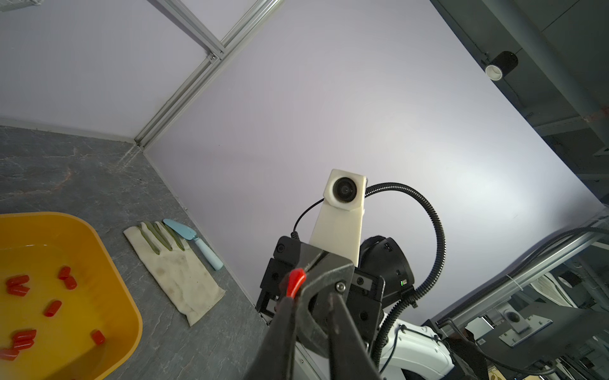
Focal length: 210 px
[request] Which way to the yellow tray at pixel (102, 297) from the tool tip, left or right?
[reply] left
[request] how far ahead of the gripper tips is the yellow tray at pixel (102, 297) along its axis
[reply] around 17.2 centimeters
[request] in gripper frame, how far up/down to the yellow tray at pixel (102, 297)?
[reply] down 21.9 centimeters
